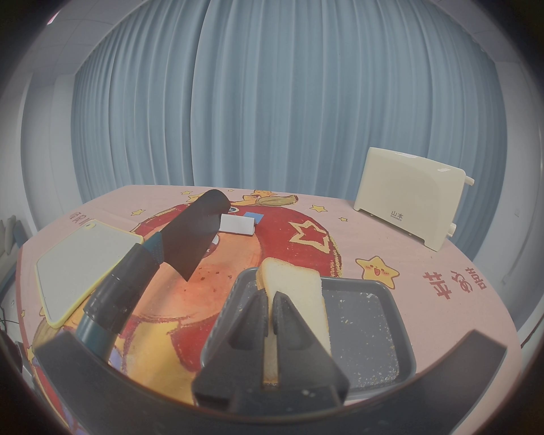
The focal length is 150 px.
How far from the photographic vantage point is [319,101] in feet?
2.189

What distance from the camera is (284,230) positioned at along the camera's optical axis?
24.3 centimetres

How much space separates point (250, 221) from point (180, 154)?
1.013m

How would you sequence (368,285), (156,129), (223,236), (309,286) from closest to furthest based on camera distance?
(309,286), (368,285), (223,236), (156,129)

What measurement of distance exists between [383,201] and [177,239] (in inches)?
14.48

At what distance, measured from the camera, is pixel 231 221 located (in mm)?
225

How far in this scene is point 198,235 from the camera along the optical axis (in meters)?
0.167

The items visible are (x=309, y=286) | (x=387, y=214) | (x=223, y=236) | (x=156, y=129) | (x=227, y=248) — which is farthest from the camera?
(x=156, y=129)

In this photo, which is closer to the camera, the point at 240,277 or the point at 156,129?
the point at 240,277

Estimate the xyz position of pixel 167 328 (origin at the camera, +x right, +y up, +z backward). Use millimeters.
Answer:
(-88, -93, -89)

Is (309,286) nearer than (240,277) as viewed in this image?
Yes

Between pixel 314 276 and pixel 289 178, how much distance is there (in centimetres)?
84.0

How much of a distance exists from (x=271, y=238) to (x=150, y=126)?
4.543ft

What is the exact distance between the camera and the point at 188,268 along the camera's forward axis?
0.142 m

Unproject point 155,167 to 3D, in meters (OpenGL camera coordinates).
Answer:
(-0.967, 0.421, -1.003)

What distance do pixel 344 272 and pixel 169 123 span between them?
129.4 cm

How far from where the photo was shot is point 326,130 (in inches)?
28.98

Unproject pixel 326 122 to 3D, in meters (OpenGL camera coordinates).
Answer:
(0.312, 0.539, -0.714)

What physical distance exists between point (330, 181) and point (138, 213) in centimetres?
92.7

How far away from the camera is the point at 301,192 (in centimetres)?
91.6

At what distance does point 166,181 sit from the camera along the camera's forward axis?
1.026 meters

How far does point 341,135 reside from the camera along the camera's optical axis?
744 millimetres
